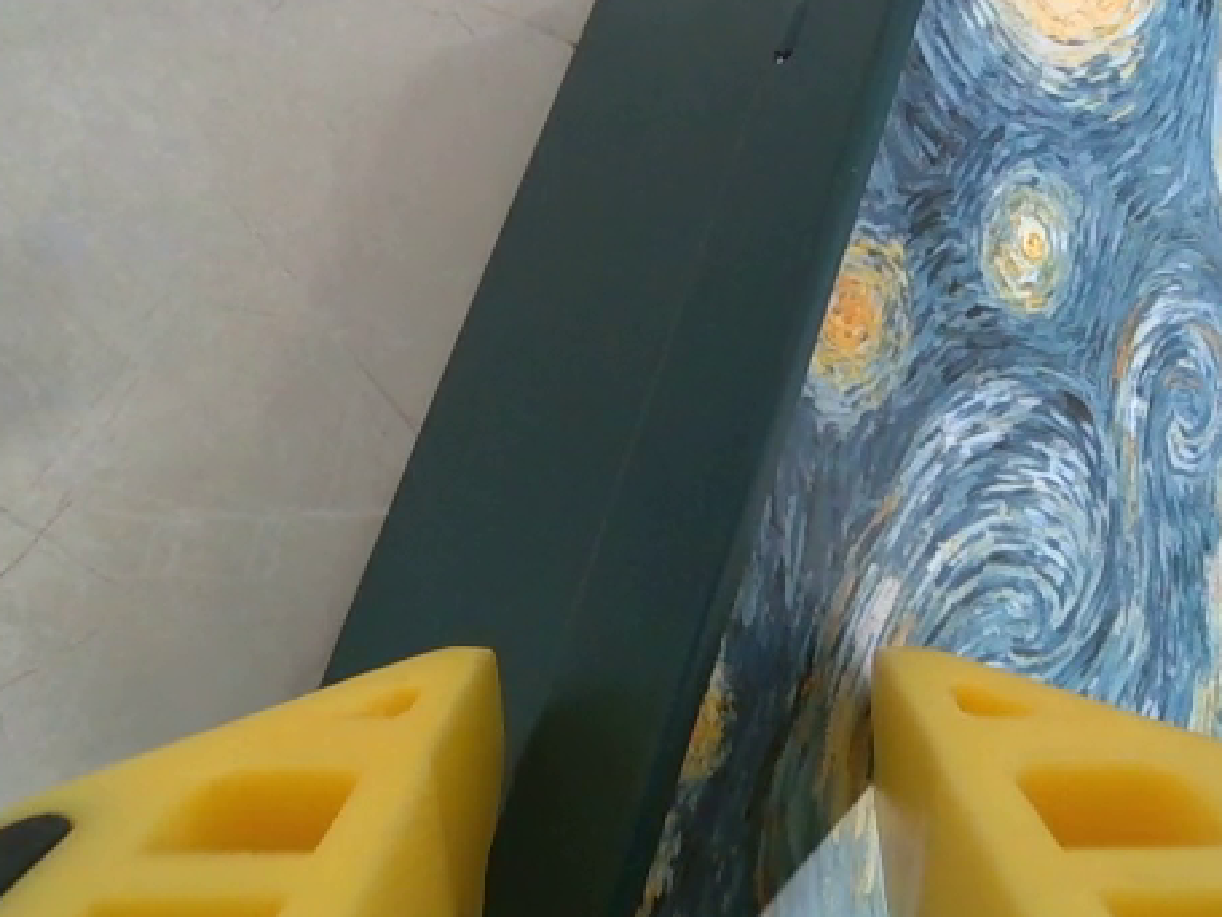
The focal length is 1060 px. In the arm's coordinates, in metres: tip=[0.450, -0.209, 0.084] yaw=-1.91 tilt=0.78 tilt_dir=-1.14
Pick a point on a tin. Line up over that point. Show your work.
Tin: at (1038, 333)
Going straight down, the gripper lands at: (682, 705)
Offset right in the picture ~ 0.036 m
Offset up in the picture ~ 0.033 m
Picture right, in the arm's axes = (cos(yaw), sin(yaw)) = (cos(-1.91), sin(-1.91)) = (-0.333, -0.943)
Picture up, in the arm's axes = (-sin(yaw), cos(yaw)) = (0.943, -0.333)
Move = offset right * picture right + offset up * picture up = 0.036 * (-0.333, -0.943) + 0.033 * (0.943, -0.333) = (0.019, -0.045) m
Goal = tip + move = (0.450, -0.209) + (0.019, -0.045) = (0.469, -0.254) m
Distance to move = sqrt(0.019**2 + (-0.045)**2) = 0.049 m
Already lined up (within 0.02 m)? 0.049 >= 0.02, so no
